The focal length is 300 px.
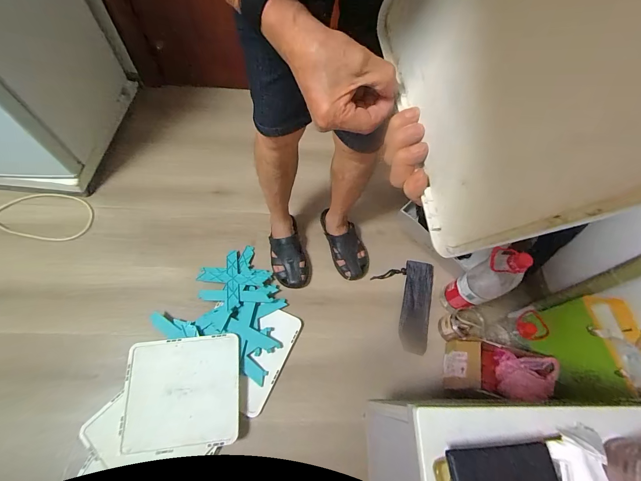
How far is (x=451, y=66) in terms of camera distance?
9.31 inches

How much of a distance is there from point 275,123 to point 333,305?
57.3 centimetres

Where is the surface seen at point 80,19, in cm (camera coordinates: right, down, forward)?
(-73.0, -67.1, 89.6)

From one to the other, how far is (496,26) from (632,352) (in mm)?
740

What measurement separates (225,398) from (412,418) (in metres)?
0.477

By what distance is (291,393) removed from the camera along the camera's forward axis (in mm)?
787

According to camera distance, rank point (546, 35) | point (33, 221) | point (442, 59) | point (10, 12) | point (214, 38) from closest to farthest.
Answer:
point (546, 35), point (442, 59), point (10, 12), point (33, 221), point (214, 38)

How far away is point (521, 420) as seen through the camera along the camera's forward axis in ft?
1.247

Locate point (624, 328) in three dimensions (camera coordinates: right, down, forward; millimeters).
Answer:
(640, 186, 622)

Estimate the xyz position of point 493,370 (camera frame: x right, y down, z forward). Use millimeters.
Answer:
(413, 309, 703)

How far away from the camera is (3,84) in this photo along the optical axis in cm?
66.5

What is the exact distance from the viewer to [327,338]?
0.868m

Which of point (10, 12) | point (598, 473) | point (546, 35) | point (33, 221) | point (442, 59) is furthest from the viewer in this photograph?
point (33, 221)

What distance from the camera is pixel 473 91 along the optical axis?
0.221m

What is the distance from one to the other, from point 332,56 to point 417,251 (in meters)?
0.789

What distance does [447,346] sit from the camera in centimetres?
81.1

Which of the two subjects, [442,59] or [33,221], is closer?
[442,59]

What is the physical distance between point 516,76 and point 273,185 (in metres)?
0.561

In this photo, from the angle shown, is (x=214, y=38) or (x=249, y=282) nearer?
(x=249, y=282)

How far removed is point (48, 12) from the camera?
79.9cm

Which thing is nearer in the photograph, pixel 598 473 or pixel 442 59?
pixel 442 59

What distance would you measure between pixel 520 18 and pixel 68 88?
3.732 feet

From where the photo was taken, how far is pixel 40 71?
30.43 inches
